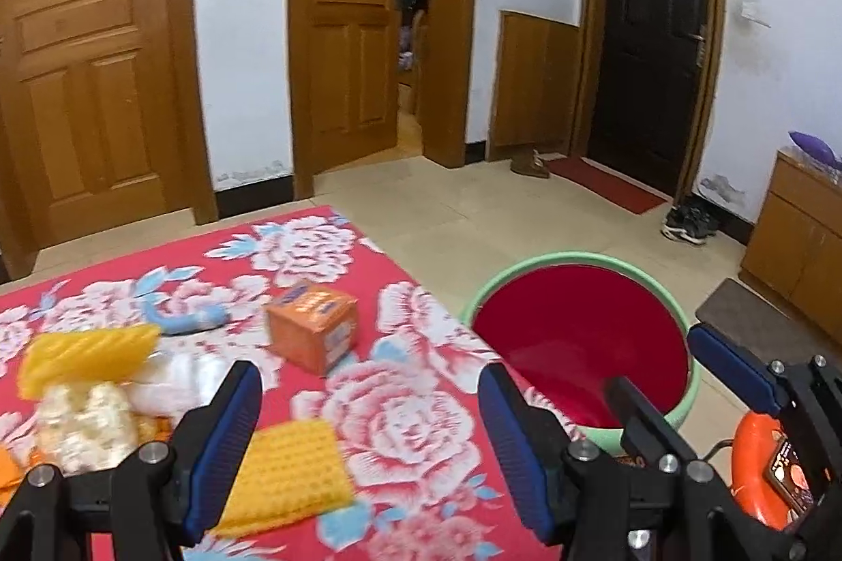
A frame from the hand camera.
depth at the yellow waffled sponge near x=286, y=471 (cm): 19.6
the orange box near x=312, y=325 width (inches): 2.5
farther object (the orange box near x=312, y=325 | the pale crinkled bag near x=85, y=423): orange box
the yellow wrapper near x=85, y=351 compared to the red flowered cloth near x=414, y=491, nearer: yellow wrapper
